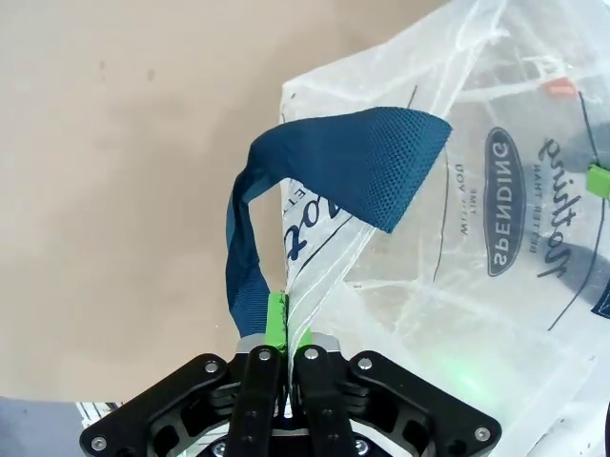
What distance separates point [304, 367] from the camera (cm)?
10.2
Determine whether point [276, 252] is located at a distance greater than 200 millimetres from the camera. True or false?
True.
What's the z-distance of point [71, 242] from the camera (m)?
0.334
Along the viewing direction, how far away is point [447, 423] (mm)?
78
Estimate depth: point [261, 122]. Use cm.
35.6
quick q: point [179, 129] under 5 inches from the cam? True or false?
False.
